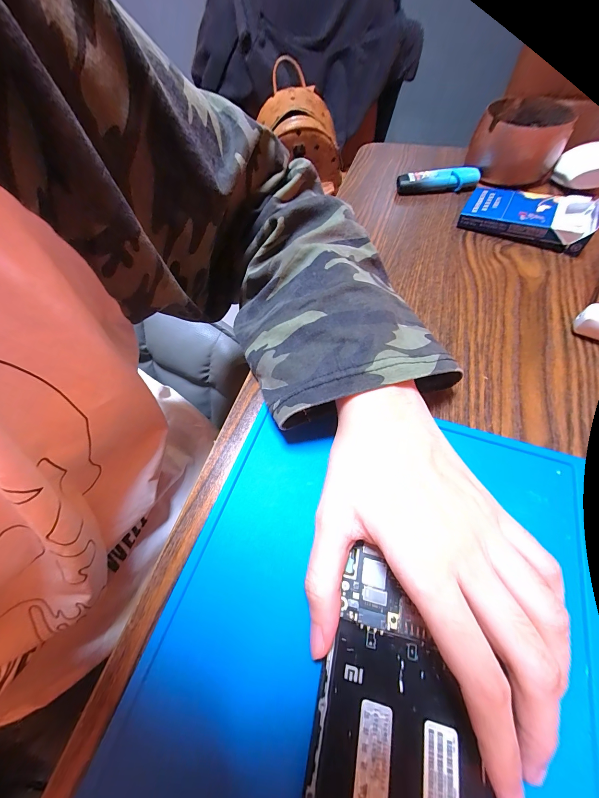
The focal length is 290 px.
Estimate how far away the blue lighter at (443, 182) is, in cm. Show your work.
Edge pixels: (396, 182), (480, 178)
Actual span: about 9.1 cm
Apparent span = sqrt((480 - 396)^2 + (182 - 178)^2) = 84 px
Depth = focal length * actual span / apparent span = 290 * 9.1 / 84 = 31.4 cm
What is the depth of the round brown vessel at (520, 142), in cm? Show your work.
Edge pixels: (469, 143), (567, 142)
Actual span: about 10.4 cm
Apparent span = sqrt((567 - 469)^2 + (143 - 142)^2) = 98 px
Depth = focal length * actual span / apparent span = 290 * 10.4 / 98 = 30.8 cm
